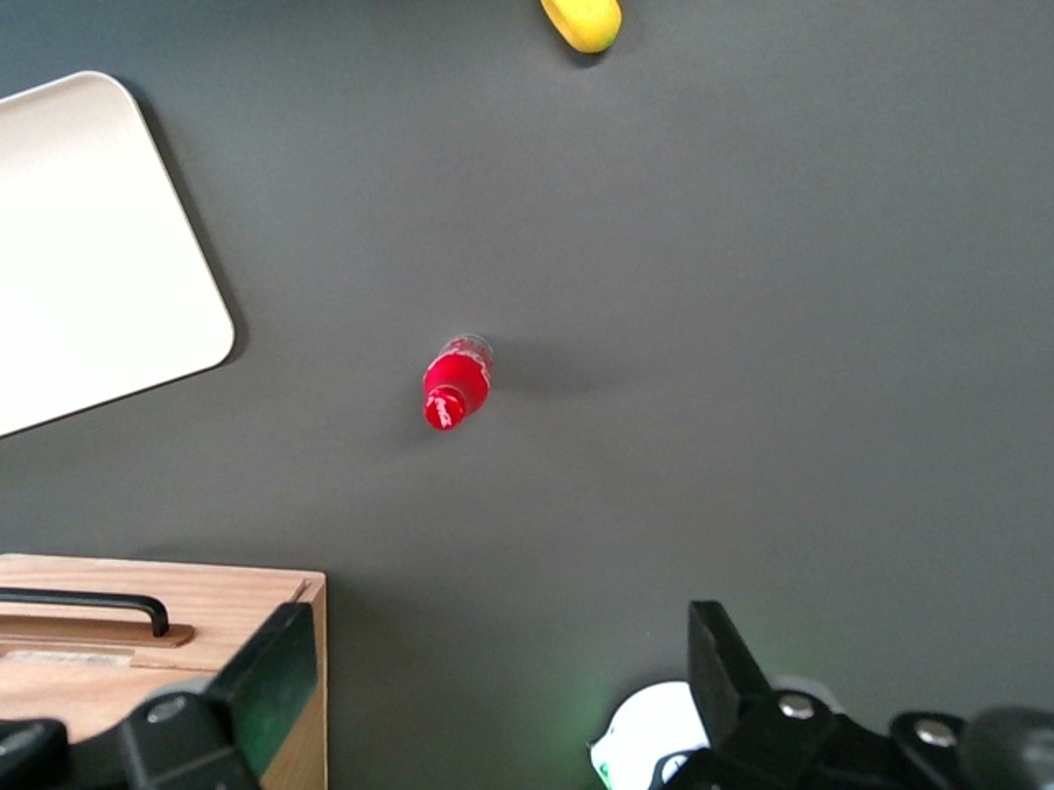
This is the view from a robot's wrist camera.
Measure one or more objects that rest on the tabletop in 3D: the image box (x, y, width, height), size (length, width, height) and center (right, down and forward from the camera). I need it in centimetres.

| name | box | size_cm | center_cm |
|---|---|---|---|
| red bottle | [423, 334, 69, 96] | [4.3, 3.7, 18.3] | [-5.3, -1.8, 51.6] |

